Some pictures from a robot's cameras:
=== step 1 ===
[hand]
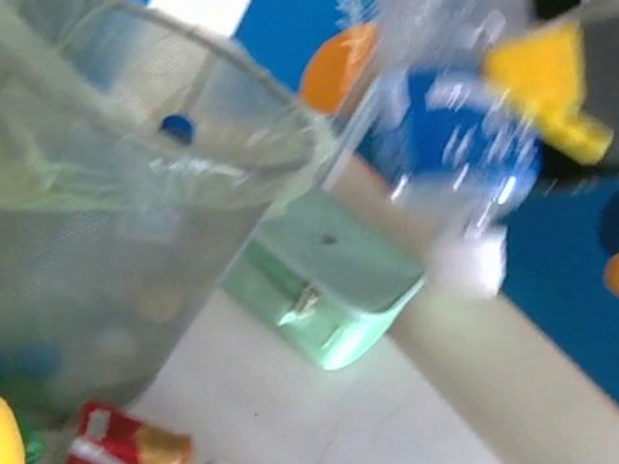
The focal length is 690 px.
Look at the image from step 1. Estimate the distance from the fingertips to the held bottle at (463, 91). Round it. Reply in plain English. Measured from the fingertips, the held bottle at (463, 91) is 8 inches away.
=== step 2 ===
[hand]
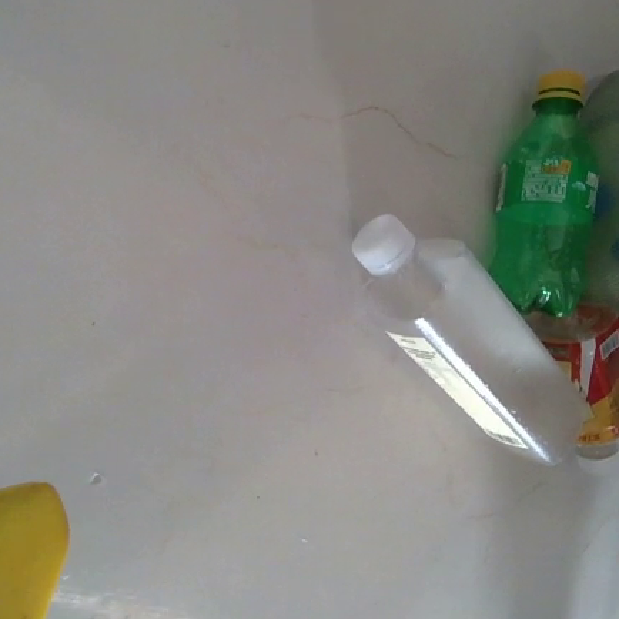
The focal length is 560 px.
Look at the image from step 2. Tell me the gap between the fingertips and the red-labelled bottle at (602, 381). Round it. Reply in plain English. The Euclidean distance from the gripper fingertips to the red-labelled bottle at (602, 381) is 14 inches.
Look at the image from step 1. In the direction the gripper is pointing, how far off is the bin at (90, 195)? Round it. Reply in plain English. Measured along the approach axis, the fingertips are short of the bin at (90, 195) by 12 inches.
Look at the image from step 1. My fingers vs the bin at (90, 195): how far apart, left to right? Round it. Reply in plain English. Taken left-right from the claw, the bin at (90, 195) is located 6 inches left.
